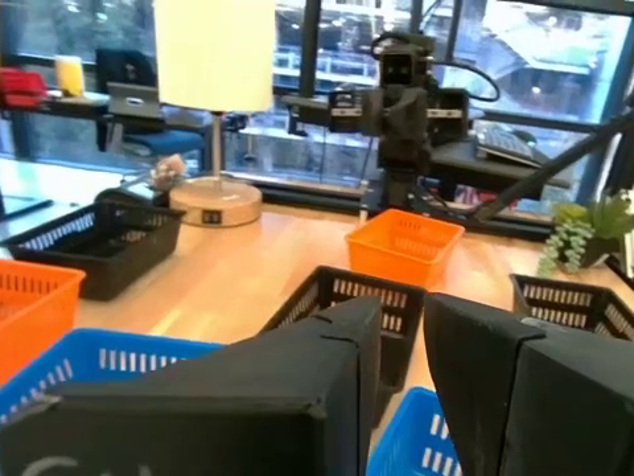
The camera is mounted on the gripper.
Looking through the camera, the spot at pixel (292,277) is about 56.5 centimeters away.
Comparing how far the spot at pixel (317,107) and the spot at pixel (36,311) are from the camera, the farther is the spot at pixel (317,107).
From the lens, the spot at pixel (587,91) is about 269.7 centimeters away.
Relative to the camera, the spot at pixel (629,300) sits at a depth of 55.8 centimeters.
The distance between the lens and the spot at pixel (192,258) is 58.4 centimeters.
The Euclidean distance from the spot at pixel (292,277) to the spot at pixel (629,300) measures 47.5 centimeters.
